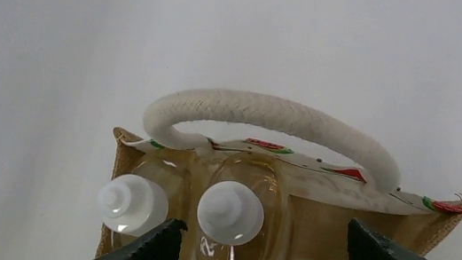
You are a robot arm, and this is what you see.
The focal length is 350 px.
(1) Does the ray from the fingers go within 40mm of the yellow bottle at pixel (245, 216)?
1. No
2. Yes
Solution: 2
(2) How far does the TCP still need to travel forward to reach the level of the yellow bottle at pixel (245, 216)?
1. 14mm
2. 26mm
3. 47mm
Solution: 1
